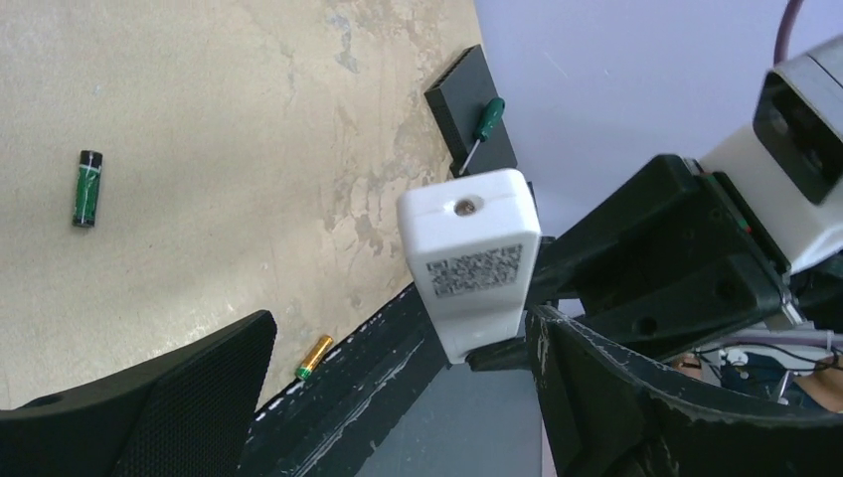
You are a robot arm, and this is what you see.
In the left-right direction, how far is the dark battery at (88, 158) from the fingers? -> Left: 182 mm.
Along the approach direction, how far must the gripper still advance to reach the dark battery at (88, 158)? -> 113 mm.
